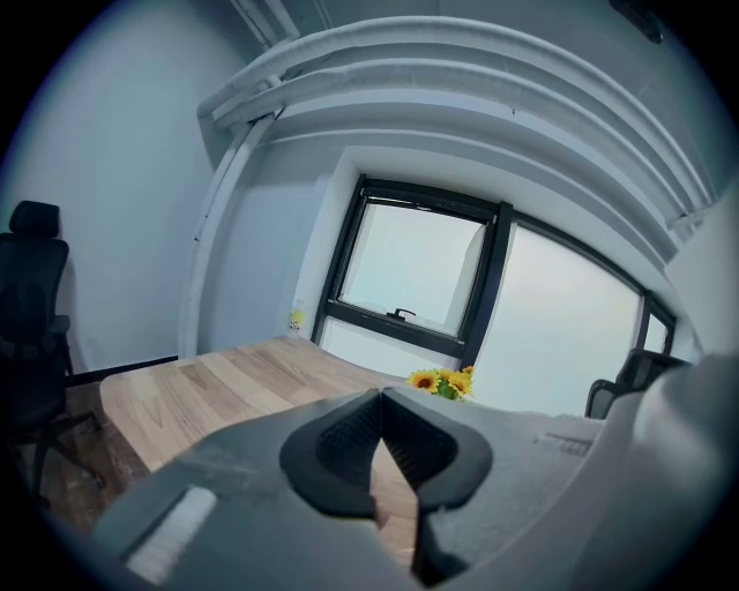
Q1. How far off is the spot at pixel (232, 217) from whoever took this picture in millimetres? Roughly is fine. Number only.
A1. 983

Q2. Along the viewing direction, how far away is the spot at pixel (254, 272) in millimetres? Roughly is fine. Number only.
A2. 895

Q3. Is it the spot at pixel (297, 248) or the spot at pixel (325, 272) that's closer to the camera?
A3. spot at pixel (297, 248)

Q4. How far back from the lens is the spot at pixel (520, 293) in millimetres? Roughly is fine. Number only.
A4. 867

